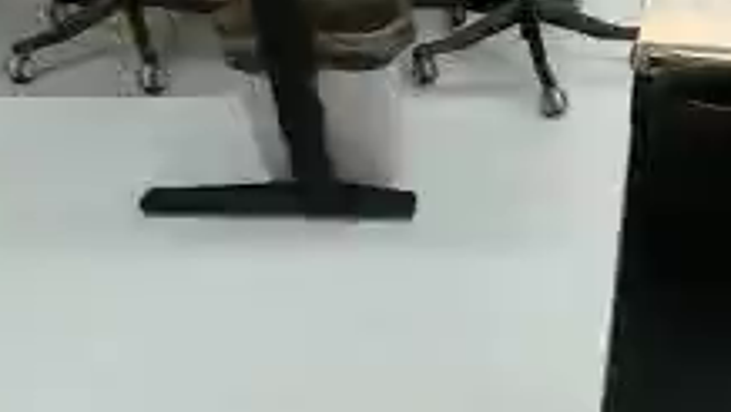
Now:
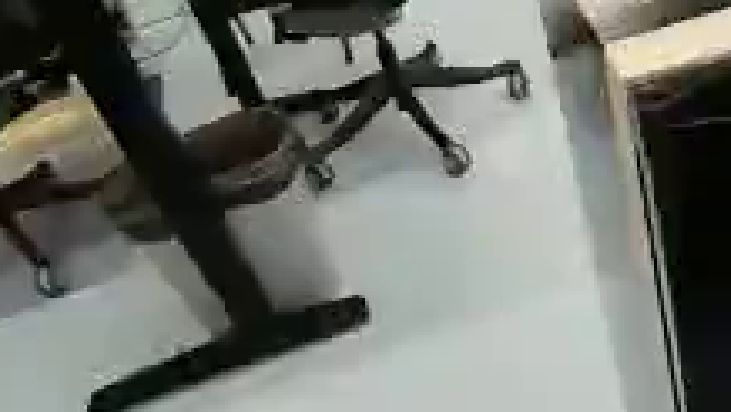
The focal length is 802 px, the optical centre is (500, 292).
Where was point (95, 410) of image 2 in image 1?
[147, 205]
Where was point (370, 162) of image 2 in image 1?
[473, 76]
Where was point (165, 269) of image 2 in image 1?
[248, 102]
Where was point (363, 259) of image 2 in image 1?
[429, 160]
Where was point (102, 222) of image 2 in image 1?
[213, 41]
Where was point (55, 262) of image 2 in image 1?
[161, 63]
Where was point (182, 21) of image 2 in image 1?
out of view
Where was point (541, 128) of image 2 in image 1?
hidden
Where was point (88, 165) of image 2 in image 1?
out of view
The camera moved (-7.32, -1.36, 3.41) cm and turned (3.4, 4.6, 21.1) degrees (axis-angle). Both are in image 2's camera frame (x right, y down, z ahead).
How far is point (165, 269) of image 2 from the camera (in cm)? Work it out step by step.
Same point in image 1: (248, 102)
Lens distortion: small
Without the rotation = (248, 102) rotated by (-3.4, -4.6, -21.1) degrees = (134, 263)
Disparity in x = 134 - 165 = -31 px
Pixels from centre = 134 - 500 = -366 px
Depth = (focal length × move right - pixels from centre × move ahead) / disparity = (802 × (-7.32) - (-366) × 3.41) / (-31) = (-5870.64 - (-1248.06)) / (-31) = -4622.58 / (-31) = 149.1 cm
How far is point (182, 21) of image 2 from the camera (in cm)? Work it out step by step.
Same point in image 1: out of view, so can't triangulate
Estimated depth ≈ 343.2 cm
